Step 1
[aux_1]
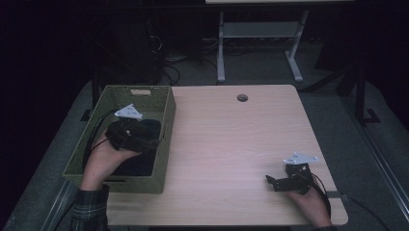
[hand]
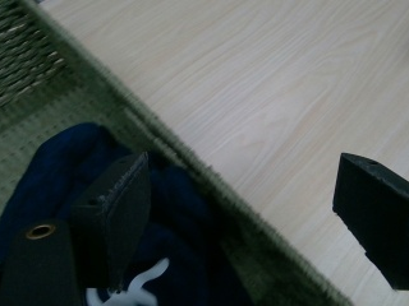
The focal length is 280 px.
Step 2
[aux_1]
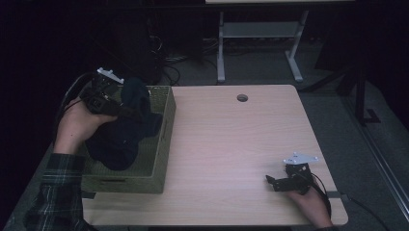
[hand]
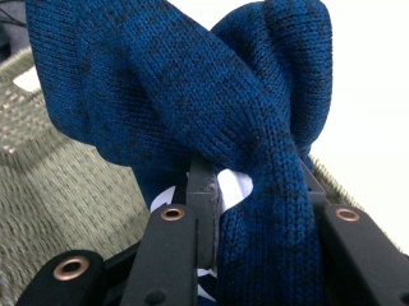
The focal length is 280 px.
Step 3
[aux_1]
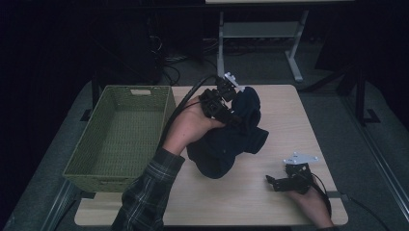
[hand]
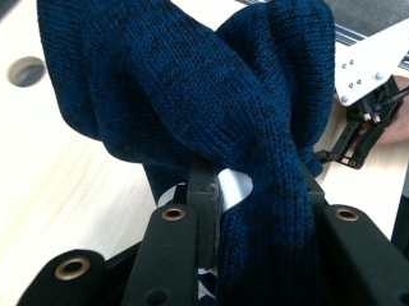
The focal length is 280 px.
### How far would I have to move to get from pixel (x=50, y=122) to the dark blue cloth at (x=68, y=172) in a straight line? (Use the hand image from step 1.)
187 millimeters.

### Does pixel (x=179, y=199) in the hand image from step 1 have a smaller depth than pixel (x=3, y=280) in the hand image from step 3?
Yep.

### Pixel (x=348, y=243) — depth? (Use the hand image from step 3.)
60 millimeters.

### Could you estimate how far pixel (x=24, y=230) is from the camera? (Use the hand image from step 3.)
317 millimeters.

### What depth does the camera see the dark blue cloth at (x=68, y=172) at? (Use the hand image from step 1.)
153 millimeters.

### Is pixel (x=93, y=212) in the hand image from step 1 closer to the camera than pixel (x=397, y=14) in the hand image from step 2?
Yep.

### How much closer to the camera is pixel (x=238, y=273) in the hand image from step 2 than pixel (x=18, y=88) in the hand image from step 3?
299 millimeters.

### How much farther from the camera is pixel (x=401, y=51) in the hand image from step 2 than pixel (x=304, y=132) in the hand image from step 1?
52 millimeters.

